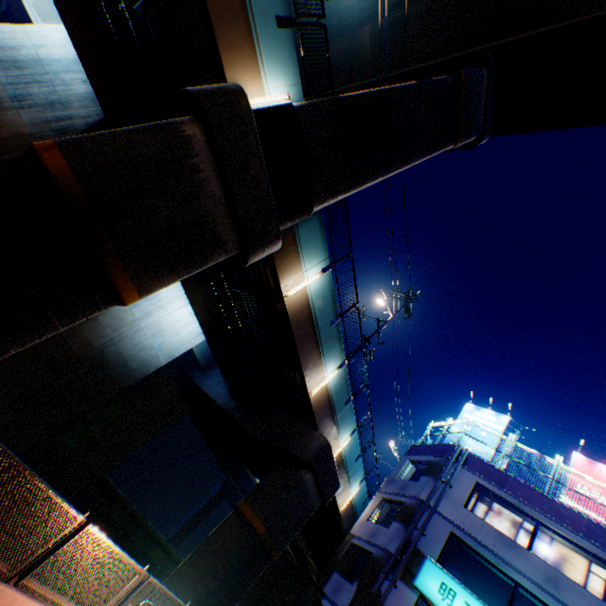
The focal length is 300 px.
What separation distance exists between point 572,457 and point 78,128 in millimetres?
30252

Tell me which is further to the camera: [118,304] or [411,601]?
[411,601]

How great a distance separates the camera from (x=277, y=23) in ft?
26.3

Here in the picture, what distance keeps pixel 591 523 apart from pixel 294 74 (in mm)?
21799

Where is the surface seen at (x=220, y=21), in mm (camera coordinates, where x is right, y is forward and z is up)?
(-1947, 7121, 6620)

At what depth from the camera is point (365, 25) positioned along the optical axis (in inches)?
768

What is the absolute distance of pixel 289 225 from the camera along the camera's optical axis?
9312 millimetres

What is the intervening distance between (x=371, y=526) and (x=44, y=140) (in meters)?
23.6

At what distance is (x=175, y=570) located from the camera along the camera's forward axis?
1139 cm

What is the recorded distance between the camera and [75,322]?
6.13m

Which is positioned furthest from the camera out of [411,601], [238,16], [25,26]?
[411,601]

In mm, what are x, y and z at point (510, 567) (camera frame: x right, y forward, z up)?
(8880, 12945, -11307)

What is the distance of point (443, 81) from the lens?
43.5ft

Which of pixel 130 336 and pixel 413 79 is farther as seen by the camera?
pixel 413 79

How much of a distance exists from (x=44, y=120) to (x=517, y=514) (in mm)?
27247

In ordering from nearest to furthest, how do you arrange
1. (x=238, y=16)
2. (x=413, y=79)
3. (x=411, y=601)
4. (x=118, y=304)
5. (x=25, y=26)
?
(x=118, y=304), (x=238, y=16), (x=25, y=26), (x=411, y=601), (x=413, y=79)

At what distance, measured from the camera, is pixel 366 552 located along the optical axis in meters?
15.2

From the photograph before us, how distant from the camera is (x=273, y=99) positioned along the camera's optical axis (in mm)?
8406

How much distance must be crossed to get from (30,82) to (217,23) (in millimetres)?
9263

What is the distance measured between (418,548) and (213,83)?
65.7 feet

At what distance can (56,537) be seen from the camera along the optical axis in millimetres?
5234

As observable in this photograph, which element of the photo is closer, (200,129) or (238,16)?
(200,129)

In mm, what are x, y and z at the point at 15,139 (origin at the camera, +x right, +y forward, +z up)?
(-10774, 11359, 6123)
